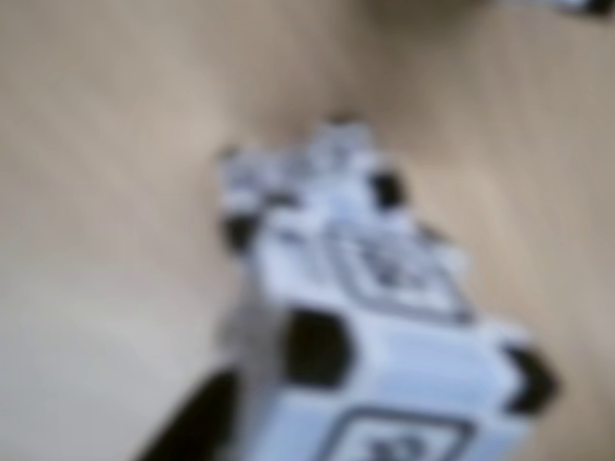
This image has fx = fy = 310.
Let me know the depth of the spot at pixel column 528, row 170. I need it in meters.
0.132m
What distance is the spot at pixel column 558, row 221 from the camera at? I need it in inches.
5.5in
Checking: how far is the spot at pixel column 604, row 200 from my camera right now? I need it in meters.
0.135m
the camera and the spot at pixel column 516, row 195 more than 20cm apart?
No
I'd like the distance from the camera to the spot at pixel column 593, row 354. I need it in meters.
0.173m
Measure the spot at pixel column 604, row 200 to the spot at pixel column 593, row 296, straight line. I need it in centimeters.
5.2cm
